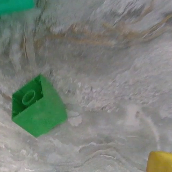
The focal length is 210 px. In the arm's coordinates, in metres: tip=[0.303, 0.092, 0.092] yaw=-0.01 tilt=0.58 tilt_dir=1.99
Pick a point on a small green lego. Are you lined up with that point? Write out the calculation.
Small green lego: at (38, 106)
Spot straight below the gripper: (95, 134)
Gap right in the picture ≈ -0.035 m
Gap up in the picture ≈ 0.024 m
Picture right, in the arm's axes = (cos(yaw), sin(yaw)) = (cos(-0.01), sin(-0.01)) = (1.000, -0.010)
Picture up, in the arm's axes = (-sin(yaw), cos(yaw)) = (0.010, 1.000)
Move = gap right × picture right + gap up × picture up = -0.035 × (1.000, -0.010) + 0.024 × (0.010, 1.000) = (-0.035, 0.024) m
Target = tip + move = (0.303, 0.092) + (-0.035, 0.024) = (0.268, 0.116) m
Distance to move = √((-0.035)² + 0.024²) = 0.042 m
Lined up (within 0.02 m)? 0.042 ≥ 0.02, so no
